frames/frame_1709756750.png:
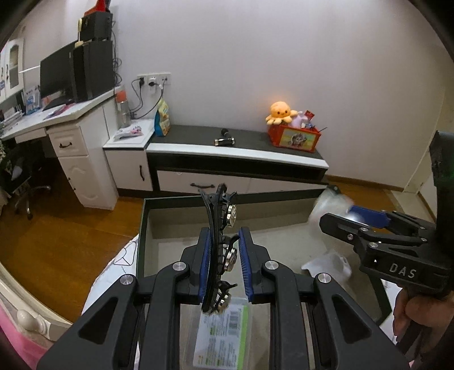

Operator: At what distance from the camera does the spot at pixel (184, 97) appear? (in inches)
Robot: ~41.9 inches
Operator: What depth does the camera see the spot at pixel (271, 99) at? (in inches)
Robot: ~42.8 inches
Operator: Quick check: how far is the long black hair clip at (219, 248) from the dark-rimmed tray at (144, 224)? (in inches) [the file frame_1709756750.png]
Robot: ~4.4 inches
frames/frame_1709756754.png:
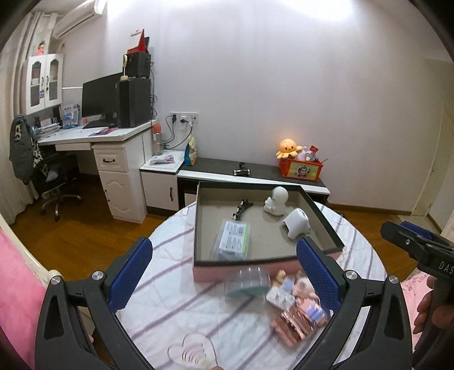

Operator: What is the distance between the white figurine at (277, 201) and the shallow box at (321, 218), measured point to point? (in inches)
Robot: ~4.6 inches
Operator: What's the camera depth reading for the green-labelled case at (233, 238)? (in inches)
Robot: ~11.9 inches
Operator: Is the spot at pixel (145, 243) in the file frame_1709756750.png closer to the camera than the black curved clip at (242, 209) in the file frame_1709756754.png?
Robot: yes
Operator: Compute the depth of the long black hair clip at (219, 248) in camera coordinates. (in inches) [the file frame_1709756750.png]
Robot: ~4.3 inches
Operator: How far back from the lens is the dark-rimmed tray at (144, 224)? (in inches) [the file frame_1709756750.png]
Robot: ~7.1 inches
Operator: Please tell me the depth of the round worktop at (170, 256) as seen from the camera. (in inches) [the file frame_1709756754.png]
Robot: ~11.6 inches
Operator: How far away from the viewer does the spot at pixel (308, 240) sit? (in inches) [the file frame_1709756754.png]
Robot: ~3.8 inches
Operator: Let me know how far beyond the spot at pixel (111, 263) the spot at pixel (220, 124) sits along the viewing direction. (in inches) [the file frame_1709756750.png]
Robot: ~40.3 inches
